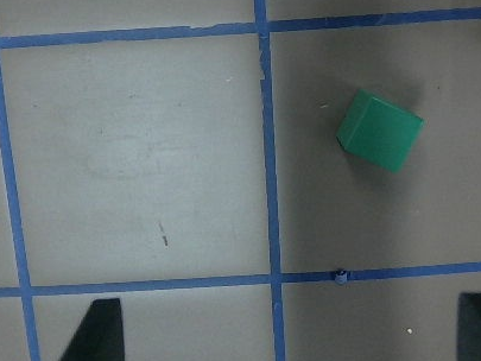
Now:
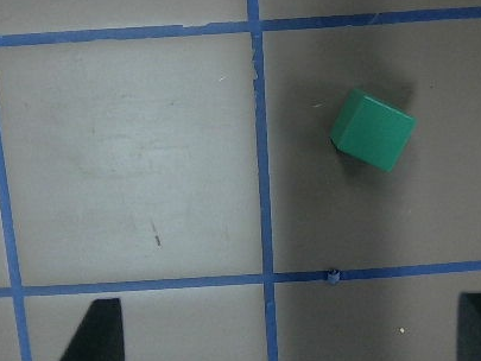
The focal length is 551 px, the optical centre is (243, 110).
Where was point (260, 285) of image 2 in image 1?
[268, 285]
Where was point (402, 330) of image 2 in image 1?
[409, 331]
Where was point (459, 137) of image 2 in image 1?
[467, 137]
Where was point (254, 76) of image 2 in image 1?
[262, 77]
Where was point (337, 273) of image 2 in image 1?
[345, 274]
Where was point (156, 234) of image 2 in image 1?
[163, 234]
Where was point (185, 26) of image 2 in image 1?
[193, 27]
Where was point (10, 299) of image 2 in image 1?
[18, 299]
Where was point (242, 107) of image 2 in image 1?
[250, 108]
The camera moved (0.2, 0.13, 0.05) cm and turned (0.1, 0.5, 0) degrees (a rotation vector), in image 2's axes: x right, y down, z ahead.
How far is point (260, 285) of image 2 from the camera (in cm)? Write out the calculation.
Same point in image 1: (268, 285)
Lens distortion: small
With the camera's turn undone = (268, 285) rotated by (-0.1, -0.5, 0) degrees = (263, 286)
Disparity in x = 263 - 260 = 3 px, too small to triangulate
Depth ≈ 52.6 cm
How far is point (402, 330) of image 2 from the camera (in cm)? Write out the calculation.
Same point in image 1: (409, 331)
Lens distortion: small
With the camera's turn undone = (409, 331) rotated by (-0.1, -0.5, 0) degrees = (404, 332)
Disparity in x = 404 - 402 = 2 px, too small to triangulate
Depth ≈ 53.5 cm
